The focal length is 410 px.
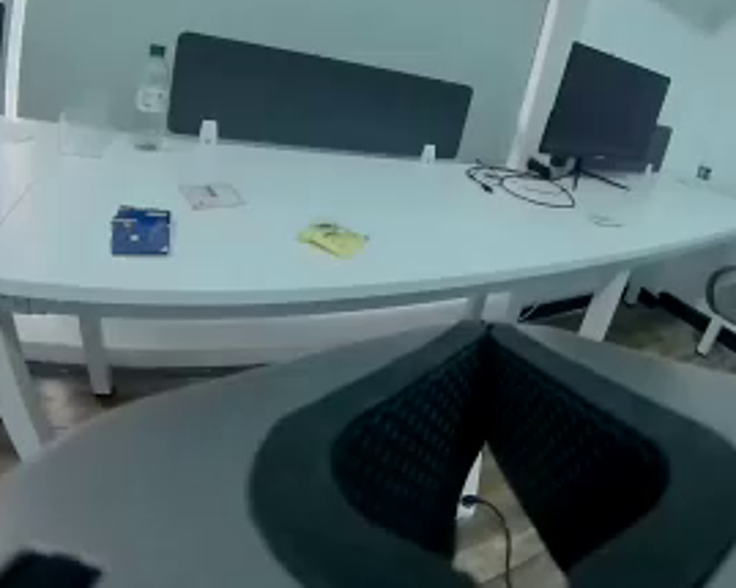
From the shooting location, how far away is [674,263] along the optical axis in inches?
73.77

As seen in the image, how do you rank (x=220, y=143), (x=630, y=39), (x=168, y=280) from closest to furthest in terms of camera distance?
1. (x=168, y=280)
2. (x=220, y=143)
3. (x=630, y=39)

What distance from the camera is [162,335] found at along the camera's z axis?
138.3 centimetres

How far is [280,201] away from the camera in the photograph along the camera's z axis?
77.8cm

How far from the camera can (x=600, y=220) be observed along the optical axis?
0.974m

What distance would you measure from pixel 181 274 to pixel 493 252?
510 mm

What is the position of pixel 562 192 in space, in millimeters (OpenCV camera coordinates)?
(577, -278, 1130)

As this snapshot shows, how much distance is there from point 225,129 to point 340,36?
19.69 inches

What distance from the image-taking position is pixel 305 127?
0.999 meters

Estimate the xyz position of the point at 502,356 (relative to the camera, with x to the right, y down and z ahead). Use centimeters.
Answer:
(3.0, 1.6, 9.8)

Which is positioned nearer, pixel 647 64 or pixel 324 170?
pixel 324 170

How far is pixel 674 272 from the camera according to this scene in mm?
1888

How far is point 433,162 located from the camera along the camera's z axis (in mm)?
1174

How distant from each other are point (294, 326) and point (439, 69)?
40.81 inches

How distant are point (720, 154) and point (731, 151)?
60 millimetres

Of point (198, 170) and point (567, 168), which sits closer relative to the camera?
point (198, 170)

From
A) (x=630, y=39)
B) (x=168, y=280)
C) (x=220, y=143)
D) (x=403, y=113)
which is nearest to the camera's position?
(x=168, y=280)

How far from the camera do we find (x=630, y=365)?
0.077 meters

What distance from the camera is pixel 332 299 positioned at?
0.606m

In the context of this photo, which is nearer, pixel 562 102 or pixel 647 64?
pixel 562 102

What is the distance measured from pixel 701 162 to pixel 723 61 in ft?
1.837

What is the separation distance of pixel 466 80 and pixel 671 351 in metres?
1.604

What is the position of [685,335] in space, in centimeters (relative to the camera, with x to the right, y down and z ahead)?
(157.8, 33.8, 182.9)
